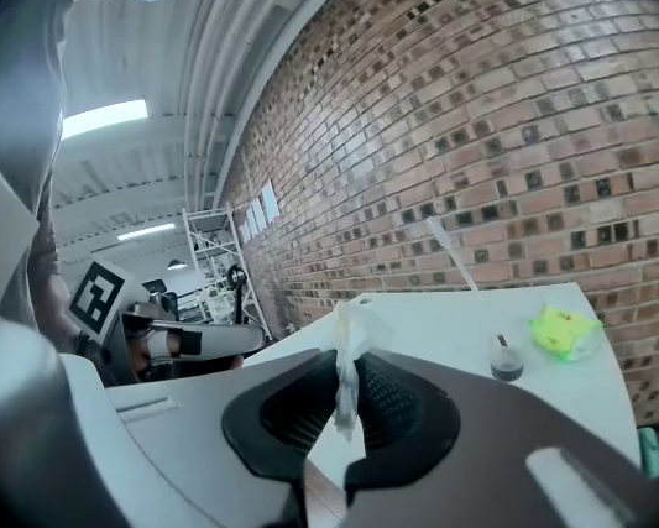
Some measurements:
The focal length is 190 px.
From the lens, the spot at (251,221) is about 183.5 centimeters away.
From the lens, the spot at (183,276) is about 364.2 centimeters away.
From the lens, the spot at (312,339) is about 56.5 centimeters away.
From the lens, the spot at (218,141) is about 189.0 centimeters away.
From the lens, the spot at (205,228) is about 251.3 centimeters away.
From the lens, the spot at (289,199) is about 116.9 centimeters away.
